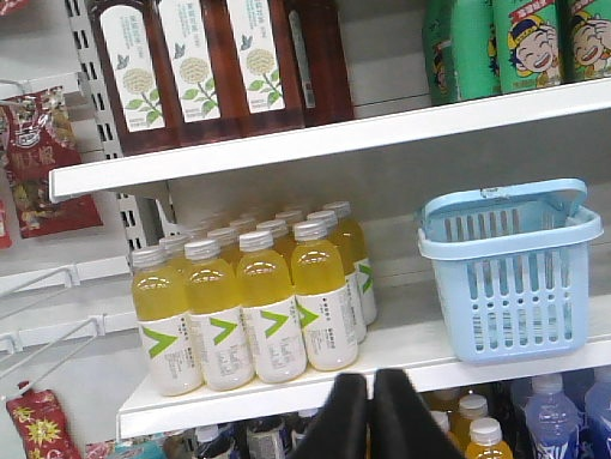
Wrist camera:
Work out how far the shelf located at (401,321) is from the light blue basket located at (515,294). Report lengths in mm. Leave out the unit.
249
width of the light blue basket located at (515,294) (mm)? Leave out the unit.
165
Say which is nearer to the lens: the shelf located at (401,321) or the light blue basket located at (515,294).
light blue basket
